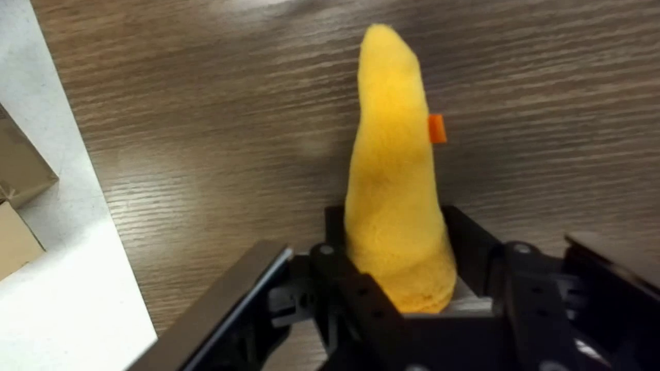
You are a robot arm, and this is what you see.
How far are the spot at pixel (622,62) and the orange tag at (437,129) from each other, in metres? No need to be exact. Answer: 0.07 metres
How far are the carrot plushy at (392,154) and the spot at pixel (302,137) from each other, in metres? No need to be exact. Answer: 0.05 metres
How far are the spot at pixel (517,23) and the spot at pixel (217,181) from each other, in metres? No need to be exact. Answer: 0.15 metres
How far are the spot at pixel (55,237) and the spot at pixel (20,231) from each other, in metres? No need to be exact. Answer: 0.26 metres
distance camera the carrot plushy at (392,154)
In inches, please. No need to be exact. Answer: 5 inches
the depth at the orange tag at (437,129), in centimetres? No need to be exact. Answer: 15 centimetres
